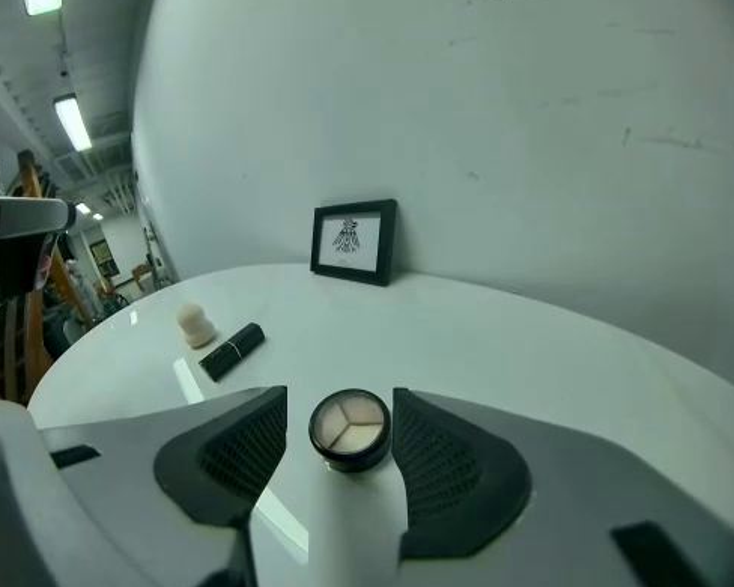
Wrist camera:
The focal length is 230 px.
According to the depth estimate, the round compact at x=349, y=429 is 12.2 cm from the camera.
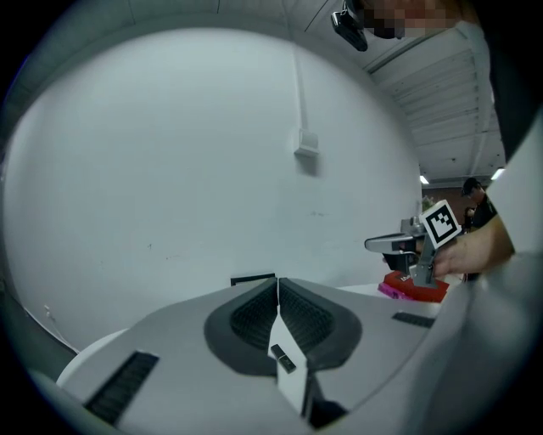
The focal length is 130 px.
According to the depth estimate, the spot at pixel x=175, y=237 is 32.8 cm from the camera.
